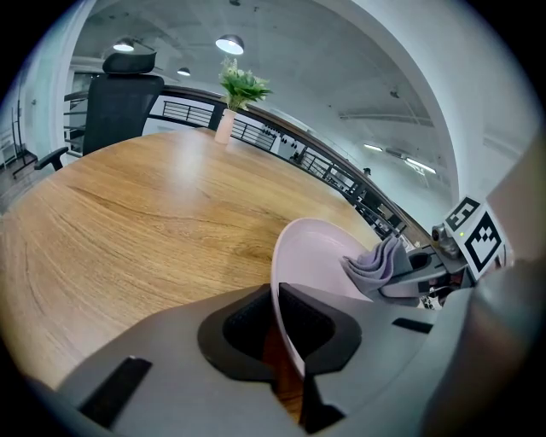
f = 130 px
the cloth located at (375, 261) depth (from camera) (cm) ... 16
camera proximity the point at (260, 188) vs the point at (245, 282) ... point at (245, 282)
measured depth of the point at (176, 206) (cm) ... 14
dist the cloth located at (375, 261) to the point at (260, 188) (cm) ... 26
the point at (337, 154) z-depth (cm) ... 84
